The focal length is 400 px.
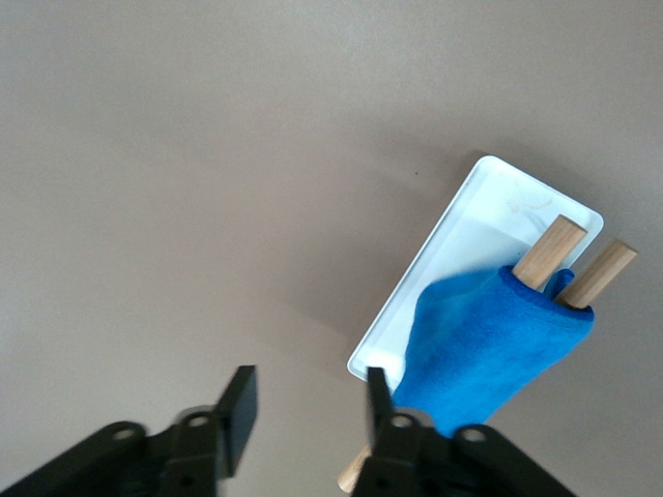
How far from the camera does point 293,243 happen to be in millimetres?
379

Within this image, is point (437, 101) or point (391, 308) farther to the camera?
point (391, 308)

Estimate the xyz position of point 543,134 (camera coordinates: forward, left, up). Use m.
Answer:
(0.301, -0.157, 0.090)

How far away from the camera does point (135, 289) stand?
440mm

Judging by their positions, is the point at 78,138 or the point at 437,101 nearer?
the point at 437,101

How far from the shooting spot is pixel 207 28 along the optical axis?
332 mm

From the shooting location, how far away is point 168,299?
434mm

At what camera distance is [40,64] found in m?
0.38

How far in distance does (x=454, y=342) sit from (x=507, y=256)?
13.2 cm

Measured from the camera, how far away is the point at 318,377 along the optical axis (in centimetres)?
42.2

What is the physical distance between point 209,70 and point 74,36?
0.447ft

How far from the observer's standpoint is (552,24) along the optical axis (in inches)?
10.93

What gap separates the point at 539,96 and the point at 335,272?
0.22m

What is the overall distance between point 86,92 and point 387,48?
0.28 m

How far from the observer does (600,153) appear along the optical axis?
0.972 feet

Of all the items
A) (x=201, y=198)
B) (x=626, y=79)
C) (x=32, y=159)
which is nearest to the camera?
(x=626, y=79)

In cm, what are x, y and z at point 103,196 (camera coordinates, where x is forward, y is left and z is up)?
(41.0, 23.8, 5.8)

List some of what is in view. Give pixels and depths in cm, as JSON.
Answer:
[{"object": "rods", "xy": [550, 250], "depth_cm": 19.7}, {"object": "towel", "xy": [488, 342], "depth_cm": 22.3}, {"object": "tray", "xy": [466, 228], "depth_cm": 33.5}]
